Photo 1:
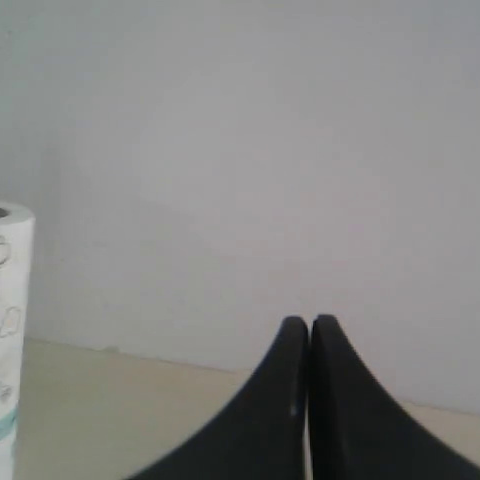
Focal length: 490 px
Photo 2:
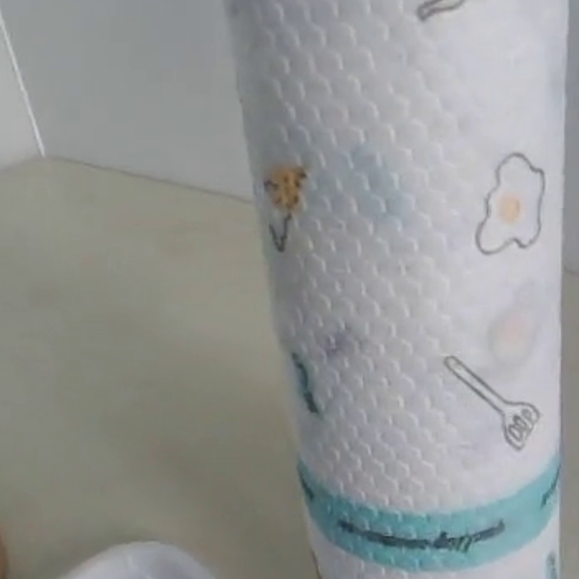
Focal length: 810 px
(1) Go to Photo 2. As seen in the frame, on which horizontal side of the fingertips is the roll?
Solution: right
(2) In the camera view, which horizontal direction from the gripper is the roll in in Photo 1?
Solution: left
